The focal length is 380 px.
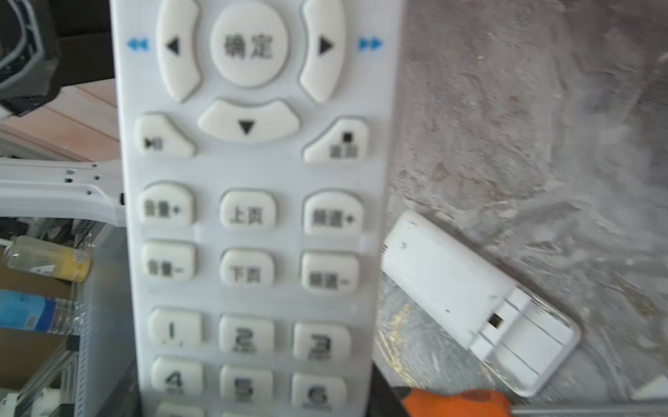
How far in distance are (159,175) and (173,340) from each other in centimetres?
2.9

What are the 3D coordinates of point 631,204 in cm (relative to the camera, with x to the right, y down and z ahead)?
(17.1, -0.5, 27.4)

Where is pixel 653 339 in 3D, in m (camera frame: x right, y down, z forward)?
(0.162, 0.062, 0.254)

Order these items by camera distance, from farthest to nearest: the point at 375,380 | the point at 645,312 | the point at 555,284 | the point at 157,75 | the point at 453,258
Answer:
the point at 453,258, the point at 555,284, the point at 645,312, the point at 375,380, the point at 157,75

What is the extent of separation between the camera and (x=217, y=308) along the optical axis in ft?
0.218

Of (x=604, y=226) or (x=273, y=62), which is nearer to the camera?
(x=273, y=62)

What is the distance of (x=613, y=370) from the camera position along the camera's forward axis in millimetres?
260

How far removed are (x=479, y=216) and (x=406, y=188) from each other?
0.065 metres

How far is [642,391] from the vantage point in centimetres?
25.2

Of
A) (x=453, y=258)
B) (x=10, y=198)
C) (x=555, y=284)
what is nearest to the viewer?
(x=555, y=284)

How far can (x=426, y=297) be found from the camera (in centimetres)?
30.9

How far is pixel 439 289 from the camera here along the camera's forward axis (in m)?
0.304

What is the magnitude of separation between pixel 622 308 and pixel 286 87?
27.3 cm

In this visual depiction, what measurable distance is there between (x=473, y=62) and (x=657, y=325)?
0.212 m

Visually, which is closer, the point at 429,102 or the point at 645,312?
the point at 645,312

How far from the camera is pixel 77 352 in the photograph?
2.230 ft

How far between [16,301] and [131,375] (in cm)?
79.1

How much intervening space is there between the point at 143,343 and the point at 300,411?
3.2 centimetres

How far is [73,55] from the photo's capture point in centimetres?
14.0

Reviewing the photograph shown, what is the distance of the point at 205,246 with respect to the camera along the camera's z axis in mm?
63

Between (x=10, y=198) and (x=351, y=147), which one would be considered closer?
(x=351, y=147)

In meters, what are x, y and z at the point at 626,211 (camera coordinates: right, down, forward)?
(0.168, -0.001, 0.274)

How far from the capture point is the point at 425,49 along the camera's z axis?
0.393m
